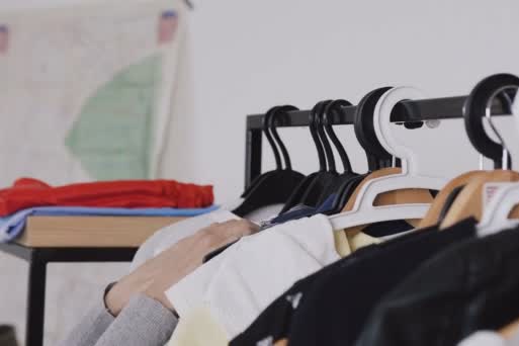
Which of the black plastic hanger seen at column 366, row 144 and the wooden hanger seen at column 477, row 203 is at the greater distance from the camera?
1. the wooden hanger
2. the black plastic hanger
2
